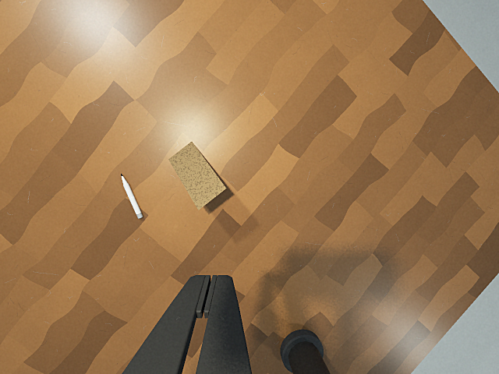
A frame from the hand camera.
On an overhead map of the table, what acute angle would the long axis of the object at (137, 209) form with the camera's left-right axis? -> ~70 degrees
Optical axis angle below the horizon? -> ~80 degrees
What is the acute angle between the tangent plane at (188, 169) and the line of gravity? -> ~45 degrees
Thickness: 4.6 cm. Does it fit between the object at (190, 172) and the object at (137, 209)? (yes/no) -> yes
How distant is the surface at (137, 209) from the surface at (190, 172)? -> ~12.6 cm
